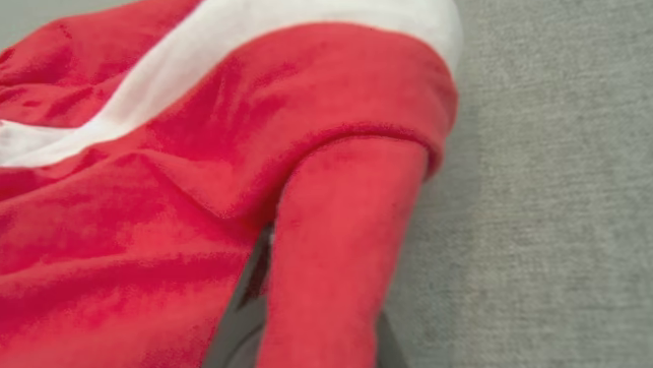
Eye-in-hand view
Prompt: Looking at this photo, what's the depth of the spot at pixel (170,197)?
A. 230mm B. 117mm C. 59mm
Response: B

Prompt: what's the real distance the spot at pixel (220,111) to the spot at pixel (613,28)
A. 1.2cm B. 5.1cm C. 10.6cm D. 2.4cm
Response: C

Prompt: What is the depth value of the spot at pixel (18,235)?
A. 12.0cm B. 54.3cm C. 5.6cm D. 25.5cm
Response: A

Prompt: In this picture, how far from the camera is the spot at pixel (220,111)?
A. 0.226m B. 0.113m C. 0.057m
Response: B

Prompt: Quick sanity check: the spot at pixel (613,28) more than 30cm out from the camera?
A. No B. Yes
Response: A

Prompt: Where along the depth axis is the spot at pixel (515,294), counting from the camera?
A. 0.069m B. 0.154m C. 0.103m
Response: C

